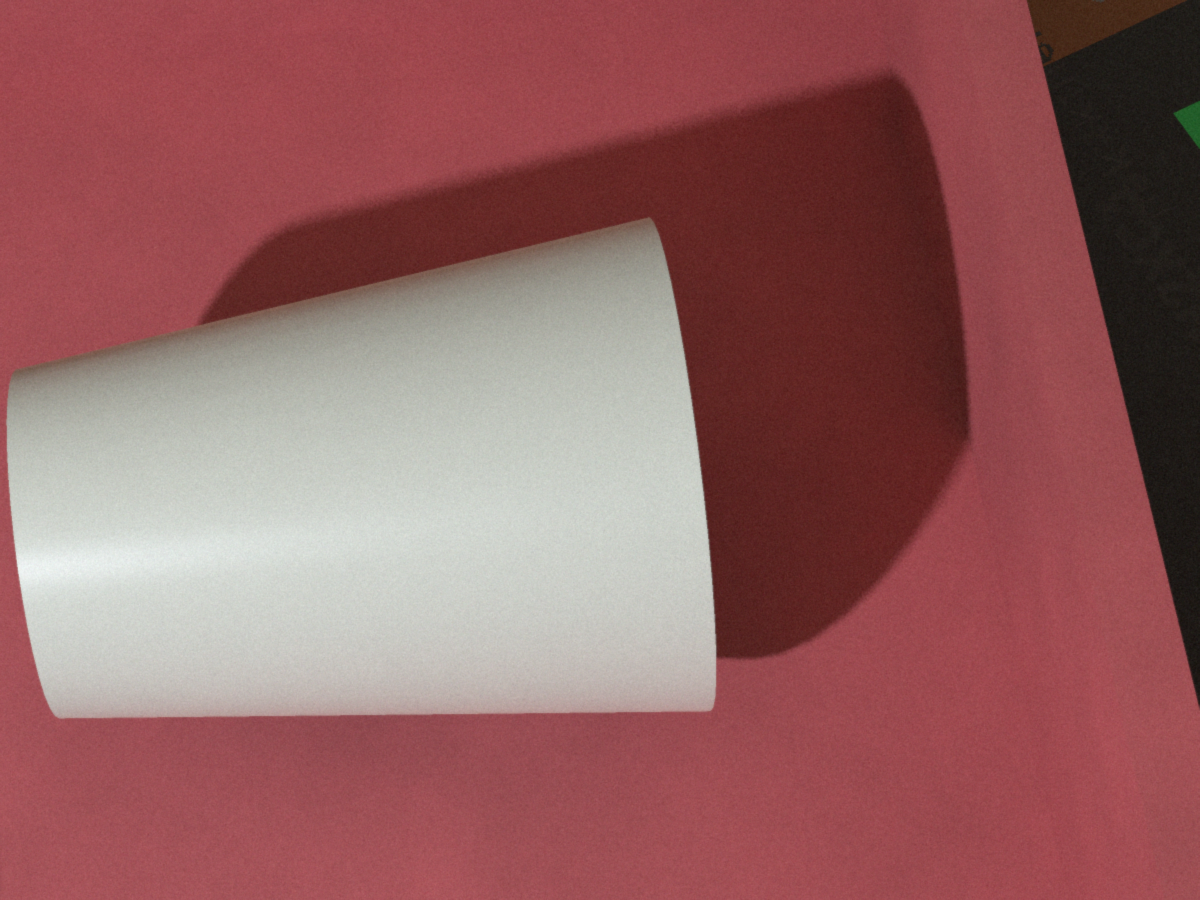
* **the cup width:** 0.071 m
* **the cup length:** 0.111 m
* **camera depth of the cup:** 0.485 m
